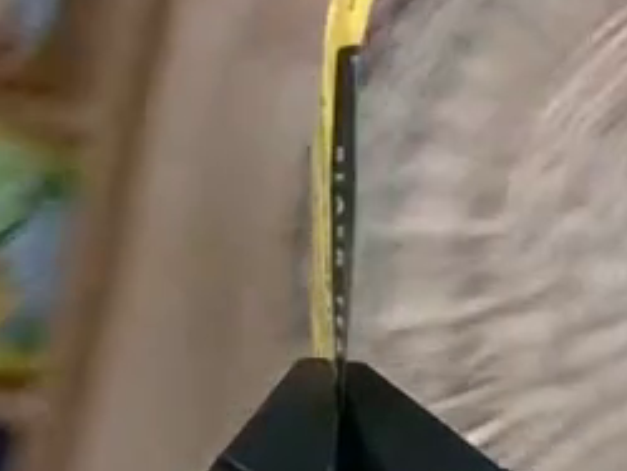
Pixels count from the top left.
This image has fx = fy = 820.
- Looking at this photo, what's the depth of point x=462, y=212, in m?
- Roughly 0.260 meters.
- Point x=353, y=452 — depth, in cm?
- That's 8.4 centimeters.
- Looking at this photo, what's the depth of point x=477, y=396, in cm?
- The depth is 25.5 centimeters.
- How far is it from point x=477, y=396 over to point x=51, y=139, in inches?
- Roughly 5.8 inches in a straight line.
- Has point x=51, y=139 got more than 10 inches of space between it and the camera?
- No.
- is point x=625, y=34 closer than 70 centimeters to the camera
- Yes.
